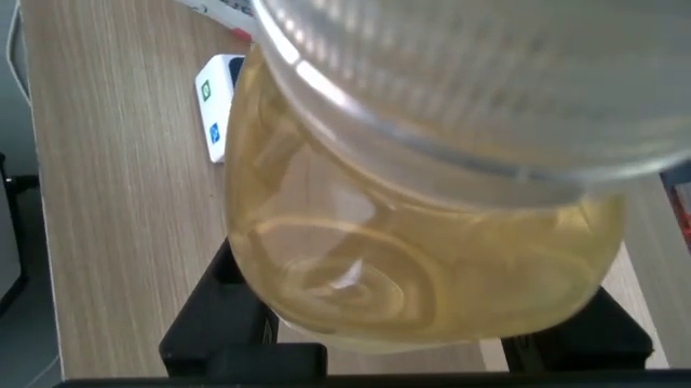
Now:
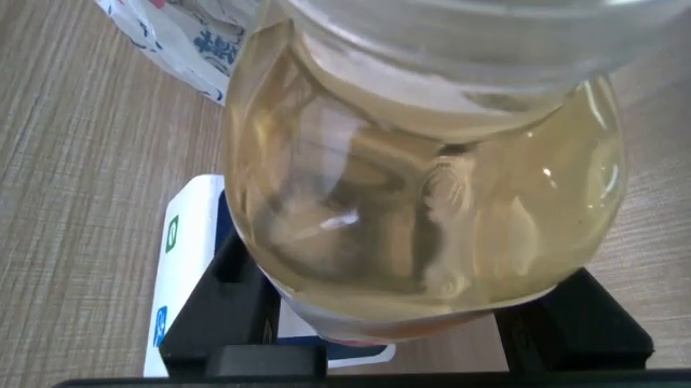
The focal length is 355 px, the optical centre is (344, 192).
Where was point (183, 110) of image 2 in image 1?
[183, 21]
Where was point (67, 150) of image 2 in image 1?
[133, 53]
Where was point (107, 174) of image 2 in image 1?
[157, 64]
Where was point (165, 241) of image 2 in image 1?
[203, 97]
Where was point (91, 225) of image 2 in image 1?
[161, 93]
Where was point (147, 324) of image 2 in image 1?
[205, 140]
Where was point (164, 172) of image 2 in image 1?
[186, 61]
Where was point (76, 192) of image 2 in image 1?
[146, 76]
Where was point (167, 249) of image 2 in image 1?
[206, 99]
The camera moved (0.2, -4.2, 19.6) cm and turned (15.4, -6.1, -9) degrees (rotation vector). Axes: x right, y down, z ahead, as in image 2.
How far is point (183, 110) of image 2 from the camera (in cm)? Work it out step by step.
Match in image 1: (183, 21)
Lens distortion: small
Without the rotation = (183, 21) rotated by (-15.4, 6.1, 9) degrees = (256, 114)
Disparity in x = 256 − 183 = 73 px
Pixels from centre = 256 − 344 = -88 px
Depth = (focal length × move right − pixels from centre × move ahead) ÷ disparity = (355 × 0.2 − (-88) × 19.6) ÷ 73 = (71 − (-1724.8)) ÷ 73 = 1795.8 ÷ 73 = 24.6 cm
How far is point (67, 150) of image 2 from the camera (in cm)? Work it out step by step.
Match in image 1: (133, 53)
Lens distortion: small
Without the rotation = (133, 53) rotated by (-15.4, 6.1, 9) degrees = (208, 134)
Disparity in x = 208 − 67 = 141 px
Pixels from centre = 208 − 344 = -136 px
Depth = (focal length × move right − pixels from centre × move ahead) ÷ disparity = (355 × 0.2 − (-136) × 19.6) ÷ 141 = (71 − (-2665.6)) ÷ 141 = 2736.6 ÷ 141 = 19.4 cm
